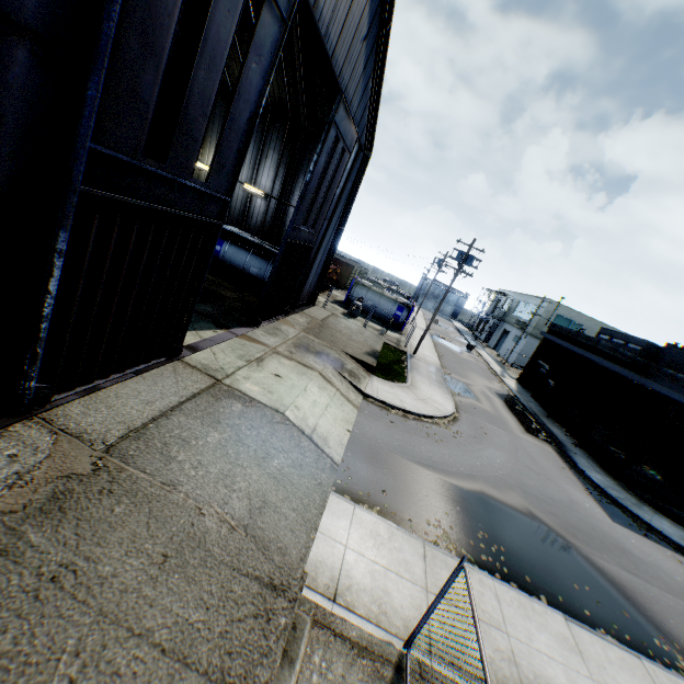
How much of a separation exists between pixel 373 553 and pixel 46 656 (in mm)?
5749

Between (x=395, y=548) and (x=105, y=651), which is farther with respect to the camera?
(x=395, y=548)

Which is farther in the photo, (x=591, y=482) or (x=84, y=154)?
(x=591, y=482)

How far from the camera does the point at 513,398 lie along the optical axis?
30.5 meters

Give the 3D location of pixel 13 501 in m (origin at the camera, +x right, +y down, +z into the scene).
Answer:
(-4.85, 2.35, 5.19)

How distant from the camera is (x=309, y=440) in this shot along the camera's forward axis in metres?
10.6

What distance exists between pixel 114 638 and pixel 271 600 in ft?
6.86

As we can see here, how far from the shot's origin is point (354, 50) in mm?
13507

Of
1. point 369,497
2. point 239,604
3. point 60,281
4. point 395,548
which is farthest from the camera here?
point 369,497

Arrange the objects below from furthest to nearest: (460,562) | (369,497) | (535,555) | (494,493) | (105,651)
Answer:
(494,493), (535,555), (369,497), (460,562), (105,651)

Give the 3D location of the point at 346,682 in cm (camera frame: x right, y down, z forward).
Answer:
(7, 516, 537)

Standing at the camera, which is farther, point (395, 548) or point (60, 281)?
point (395, 548)

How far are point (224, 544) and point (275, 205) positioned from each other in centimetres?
2316

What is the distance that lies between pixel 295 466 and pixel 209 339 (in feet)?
21.4

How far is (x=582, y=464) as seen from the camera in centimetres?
2073

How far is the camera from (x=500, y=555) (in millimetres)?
10052

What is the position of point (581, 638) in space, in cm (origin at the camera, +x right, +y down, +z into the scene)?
(554, 686, 820)

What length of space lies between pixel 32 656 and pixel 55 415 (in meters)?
4.31

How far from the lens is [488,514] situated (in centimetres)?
1174

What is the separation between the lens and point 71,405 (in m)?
7.38

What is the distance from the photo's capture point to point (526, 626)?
25.7 ft

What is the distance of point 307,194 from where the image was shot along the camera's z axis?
15330 millimetres

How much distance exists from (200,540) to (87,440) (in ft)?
9.96
